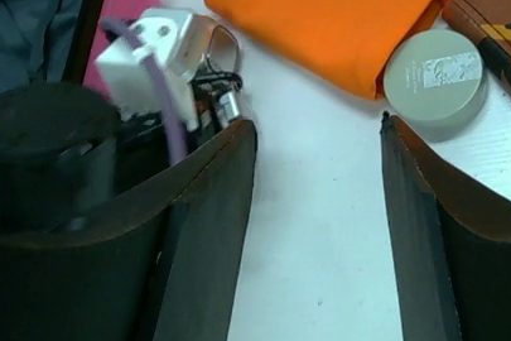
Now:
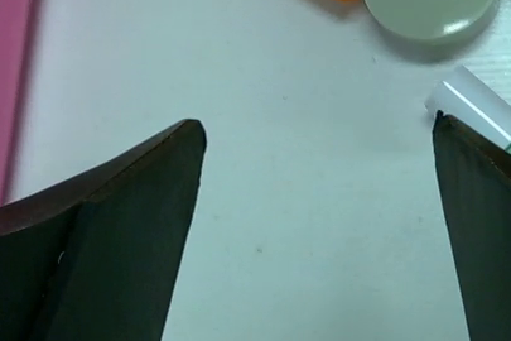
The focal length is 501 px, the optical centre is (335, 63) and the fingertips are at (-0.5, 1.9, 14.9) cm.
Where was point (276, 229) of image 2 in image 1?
[333, 284]
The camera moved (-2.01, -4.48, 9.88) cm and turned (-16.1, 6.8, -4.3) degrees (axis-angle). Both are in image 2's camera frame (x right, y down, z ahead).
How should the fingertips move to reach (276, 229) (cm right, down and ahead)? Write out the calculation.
In image 1: (333, 284)
Lens distortion: small
Without the rotation = (333, 284) rotated by (16.1, -6.8, 4.3) degrees = (265, 129)
Disparity in y = 129 − 229 = -100 px
Pixels from centre = 129 − 63 = 66 px
Depth = (focal length × move down − pixels from centre × move ahead) ÷ disparity = (501 × (-4.48) − 66 × 9.88) ÷ (-100) = (-2244.48 − 652.08) ÷ (-100) = -2896.56 ÷ (-100) = 29.0 cm
Right of the camera = (x − centre x) × depth ÷ focal length = (276 − 335) × 29.0 ÷ 501 = -3.4 cm
Down from the camera = (y − centre y) × depth ÷ focal length = (229 − 63) × 29.0 ÷ 501 = 9.6 cm
Offset = (right, down, depth) − fingertips = (-3.4, 9.6, 29.0) − (-0.5, 1.9, 14.9) = (-2.9, 7.7, 14.1) cm
Would closing now pinch that exact spot? no
